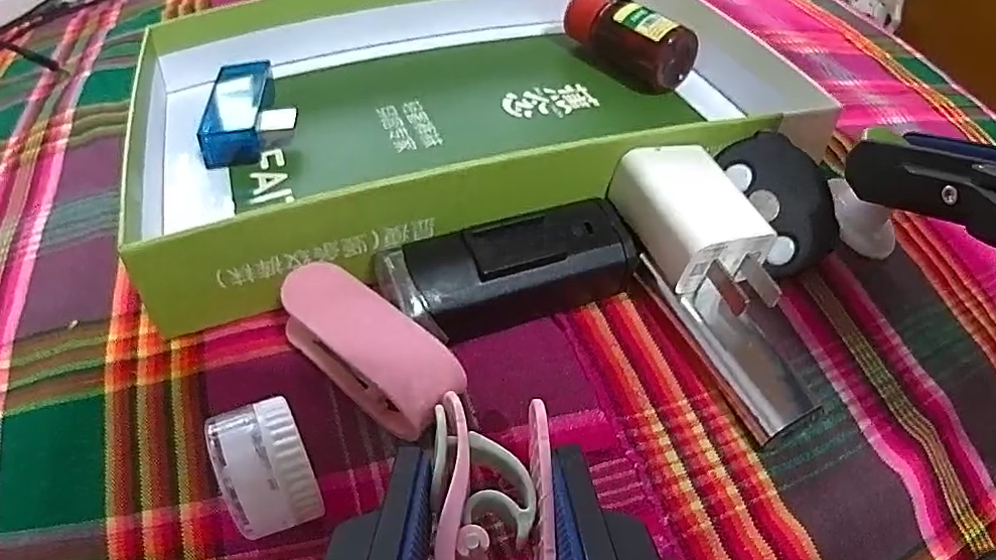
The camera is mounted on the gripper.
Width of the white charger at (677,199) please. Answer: 0.045 m
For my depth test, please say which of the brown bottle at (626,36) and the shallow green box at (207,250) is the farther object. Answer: The brown bottle
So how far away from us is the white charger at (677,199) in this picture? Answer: 0.158 m
